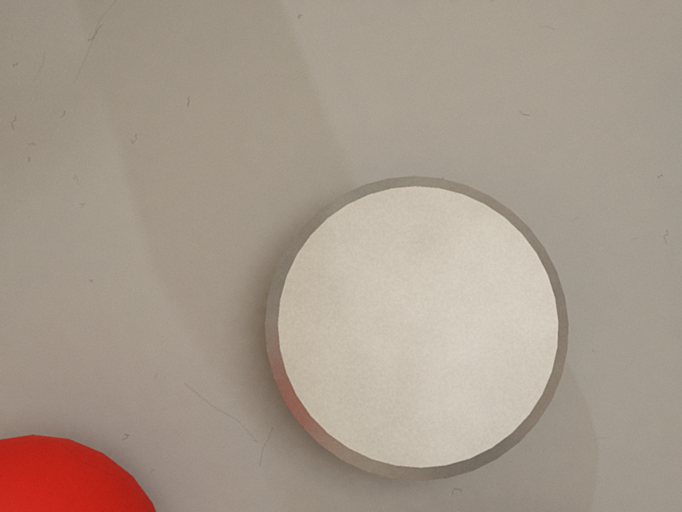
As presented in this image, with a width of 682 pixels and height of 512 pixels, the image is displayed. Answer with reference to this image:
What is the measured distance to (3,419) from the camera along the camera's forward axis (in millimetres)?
242

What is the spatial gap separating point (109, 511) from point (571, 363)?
0.14 m

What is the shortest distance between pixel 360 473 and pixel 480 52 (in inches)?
5.66

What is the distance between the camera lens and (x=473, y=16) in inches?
10.28

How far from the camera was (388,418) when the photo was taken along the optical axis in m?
0.21

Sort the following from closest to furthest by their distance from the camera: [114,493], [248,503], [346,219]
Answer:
[114,493] → [346,219] → [248,503]

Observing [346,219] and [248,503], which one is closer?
[346,219]

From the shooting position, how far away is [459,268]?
0.21 meters

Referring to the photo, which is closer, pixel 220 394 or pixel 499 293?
pixel 499 293

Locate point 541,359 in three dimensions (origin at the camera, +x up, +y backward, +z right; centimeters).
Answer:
(-2.8, -21.0, 5.5)

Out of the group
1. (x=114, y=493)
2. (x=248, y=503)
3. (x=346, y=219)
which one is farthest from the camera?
(x=248, y=503)

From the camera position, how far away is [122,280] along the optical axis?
248 millimetres

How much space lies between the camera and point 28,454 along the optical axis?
0.19 metres

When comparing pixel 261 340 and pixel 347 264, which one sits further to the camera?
pixel 261 340

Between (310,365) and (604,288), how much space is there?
0.10 metres

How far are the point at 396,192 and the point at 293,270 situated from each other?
0.04 meters

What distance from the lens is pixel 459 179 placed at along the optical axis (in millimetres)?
253

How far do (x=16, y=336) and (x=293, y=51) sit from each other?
130mm

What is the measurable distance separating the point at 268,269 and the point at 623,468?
0.419 ft

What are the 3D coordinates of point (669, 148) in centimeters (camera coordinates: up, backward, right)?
(3.6, -25.4, 10.9)

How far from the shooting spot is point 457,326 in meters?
0.21

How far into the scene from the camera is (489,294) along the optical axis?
8.36 inches

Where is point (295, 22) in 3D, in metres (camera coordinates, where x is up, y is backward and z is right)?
(0.079, -0.261, -0.016)
